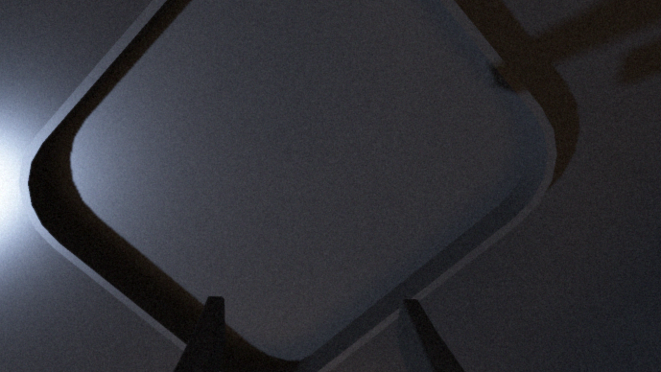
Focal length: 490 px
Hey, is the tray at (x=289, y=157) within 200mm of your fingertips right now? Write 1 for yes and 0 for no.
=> 1
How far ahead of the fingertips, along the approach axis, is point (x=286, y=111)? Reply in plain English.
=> The forward distance from the fingertips along the gripper's pointing direction to point (x=286, y=111) is 142mm.
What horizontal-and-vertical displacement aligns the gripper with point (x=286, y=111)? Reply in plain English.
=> The planar move that aligns the end effector with point (x=286, y=111) is 8mm left and 38mm up.
